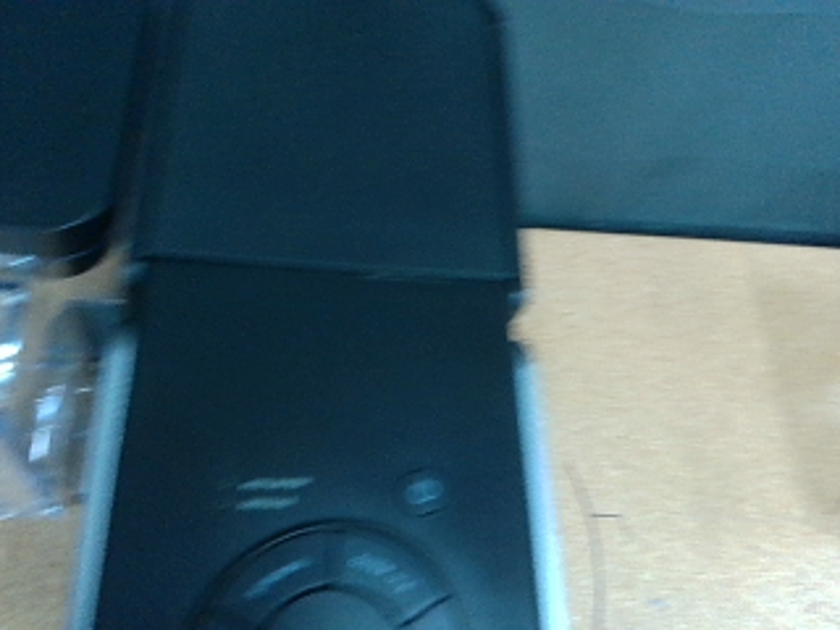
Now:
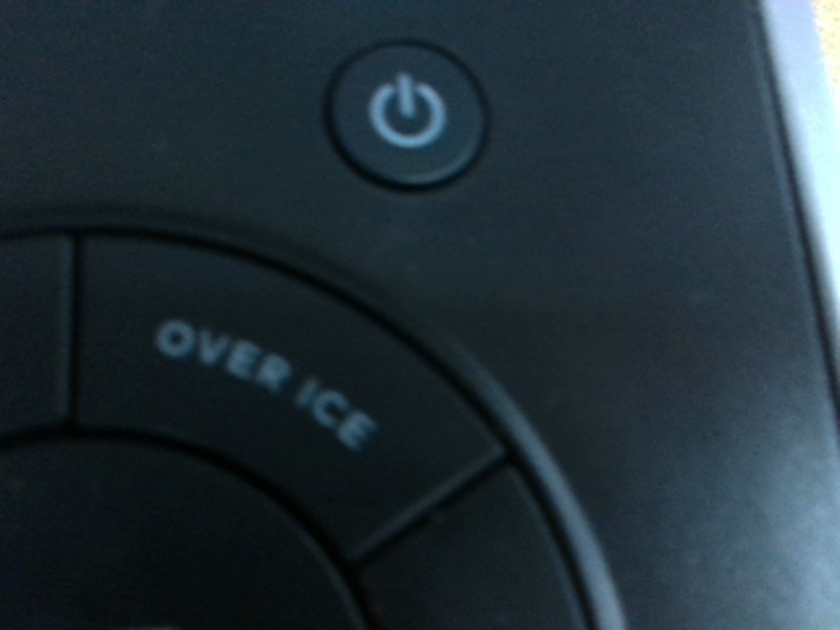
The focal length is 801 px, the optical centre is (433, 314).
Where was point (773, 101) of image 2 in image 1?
[521, 491]
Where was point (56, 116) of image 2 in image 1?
[319, 494]
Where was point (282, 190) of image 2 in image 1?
[380, 517]
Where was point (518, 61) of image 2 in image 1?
[447, 477]
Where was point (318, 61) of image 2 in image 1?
[390, 477]
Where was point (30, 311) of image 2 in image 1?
[316, 552]
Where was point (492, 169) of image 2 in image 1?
[439, 511]
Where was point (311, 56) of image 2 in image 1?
[388, 475]
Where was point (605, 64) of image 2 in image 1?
[472, 479]
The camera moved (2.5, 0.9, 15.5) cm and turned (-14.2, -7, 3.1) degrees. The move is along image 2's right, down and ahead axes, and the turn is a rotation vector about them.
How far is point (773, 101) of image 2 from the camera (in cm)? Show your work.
Match in image 1: (521, 491)
Lens distortion: small
Without the rotation = (521, 491) rotated by (14.2, 7, -3.1) degrees = (623, 283)
Disparity in y = 283 − 101 = 182 px
Pixels from centre = 283 − 314 = -31 px
Depth = (focal length × move down − pixels from centre × move ahead) ÷ disparity = (801 × 0.9 − (-31) × 15.5) ÷ 182 = (720.9 − (-480.5)) ÷ 182 = 1201.4 ÷ 182 = 6.6 cm
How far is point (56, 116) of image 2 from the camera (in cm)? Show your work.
Match in image 1: (319, 494)
Lens distortion: small
Without the rotation = (319, 494) rotated by (14.2, 7, -3.1) degrees = (424, 295)
Disparity in x = 424 − 56 = 368 px
Pixels from centre = 424 − 433 = -9 px
Depth = (focal length × move right − pixels from centre × move ahead) ÷ disparity = (801 × 2.5 − (-9) × 15.5) ÷ 368 = (2002.5 − (-139.5)) ÷ 368 = 2142 ÷ 368 = 5.8 cm
